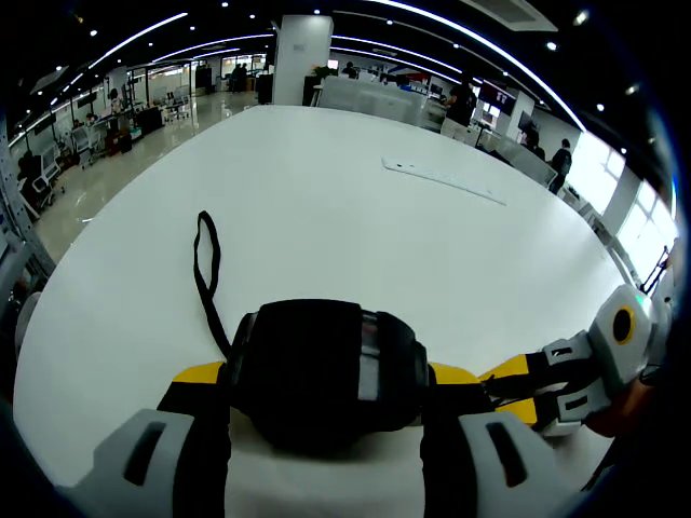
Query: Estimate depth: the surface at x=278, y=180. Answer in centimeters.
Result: Approx. 28.5 centimeters
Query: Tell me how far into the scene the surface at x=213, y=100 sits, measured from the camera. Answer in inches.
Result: Approx. 146.2 inches
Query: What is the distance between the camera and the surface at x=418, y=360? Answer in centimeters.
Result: Approx. 7.7 centimeters
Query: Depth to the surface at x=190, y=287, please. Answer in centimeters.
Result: Approx. 15.8 centimeters
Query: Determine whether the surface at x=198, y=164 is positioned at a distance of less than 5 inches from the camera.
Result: No
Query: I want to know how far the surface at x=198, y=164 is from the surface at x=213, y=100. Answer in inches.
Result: Approx. 221.2 inches
